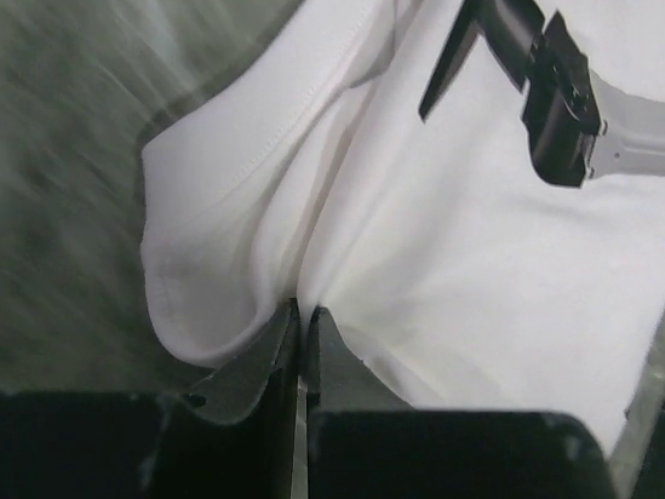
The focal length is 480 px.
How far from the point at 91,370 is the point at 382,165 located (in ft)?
0.343

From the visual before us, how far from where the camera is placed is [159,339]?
0.429 ft

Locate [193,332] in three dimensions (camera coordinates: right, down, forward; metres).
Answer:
(-0.039, 0.023, 0.131)

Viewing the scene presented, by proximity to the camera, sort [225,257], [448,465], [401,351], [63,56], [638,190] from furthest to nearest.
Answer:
1. [638,190]
2. [401,351]
3. [225,257]
4. [63,56]
5. [448,465]

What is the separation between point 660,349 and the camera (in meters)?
0.351

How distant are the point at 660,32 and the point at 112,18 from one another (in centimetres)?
26.3

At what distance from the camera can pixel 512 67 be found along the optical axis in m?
0.192

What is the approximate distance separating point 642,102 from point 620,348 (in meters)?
0.124

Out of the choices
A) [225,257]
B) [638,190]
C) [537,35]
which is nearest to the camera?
[225,257]

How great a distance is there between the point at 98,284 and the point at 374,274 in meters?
0.085

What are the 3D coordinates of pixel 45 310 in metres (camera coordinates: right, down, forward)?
(-0.070, 0.015, 0.114)

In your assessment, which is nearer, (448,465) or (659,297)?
(448,465)

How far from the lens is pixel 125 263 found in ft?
0.406

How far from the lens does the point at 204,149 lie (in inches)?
5.15

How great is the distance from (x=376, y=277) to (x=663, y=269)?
186 mm

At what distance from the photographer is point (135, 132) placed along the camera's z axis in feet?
0.402

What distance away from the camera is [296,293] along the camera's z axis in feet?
0.474

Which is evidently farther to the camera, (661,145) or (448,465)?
(661,145)

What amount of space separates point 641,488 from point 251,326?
368mm

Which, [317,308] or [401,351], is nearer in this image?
[317,308]

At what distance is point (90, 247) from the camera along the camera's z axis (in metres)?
0.118

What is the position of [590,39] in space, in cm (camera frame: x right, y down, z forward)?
(11.7, -9.5, 21.6)

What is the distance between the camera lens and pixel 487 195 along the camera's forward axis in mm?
187
